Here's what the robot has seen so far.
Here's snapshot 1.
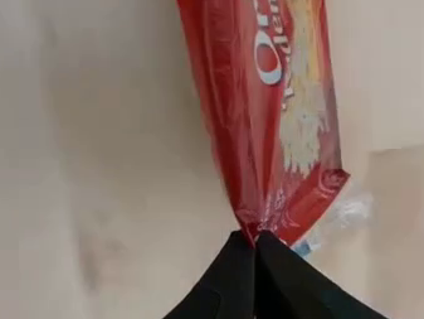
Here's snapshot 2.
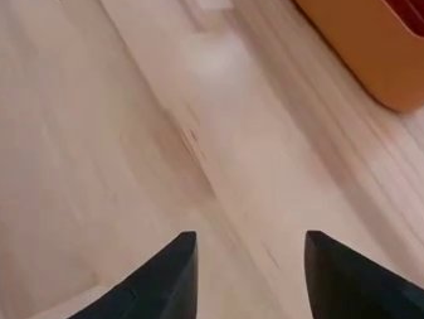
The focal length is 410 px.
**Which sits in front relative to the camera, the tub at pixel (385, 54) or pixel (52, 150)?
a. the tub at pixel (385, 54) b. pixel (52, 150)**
b

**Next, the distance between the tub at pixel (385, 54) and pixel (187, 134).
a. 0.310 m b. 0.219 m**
b

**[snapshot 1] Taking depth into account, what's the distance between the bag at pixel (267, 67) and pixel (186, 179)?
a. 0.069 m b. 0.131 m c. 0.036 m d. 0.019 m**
a

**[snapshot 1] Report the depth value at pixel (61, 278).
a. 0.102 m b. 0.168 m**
b

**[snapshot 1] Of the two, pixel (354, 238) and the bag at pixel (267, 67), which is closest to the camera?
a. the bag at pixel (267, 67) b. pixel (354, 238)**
a

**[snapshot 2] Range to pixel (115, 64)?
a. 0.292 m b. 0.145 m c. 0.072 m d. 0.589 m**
a

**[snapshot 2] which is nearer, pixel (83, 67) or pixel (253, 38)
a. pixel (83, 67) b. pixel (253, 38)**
a

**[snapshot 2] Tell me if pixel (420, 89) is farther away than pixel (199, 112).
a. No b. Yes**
b

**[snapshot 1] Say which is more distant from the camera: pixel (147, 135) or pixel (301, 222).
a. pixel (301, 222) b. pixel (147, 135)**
b

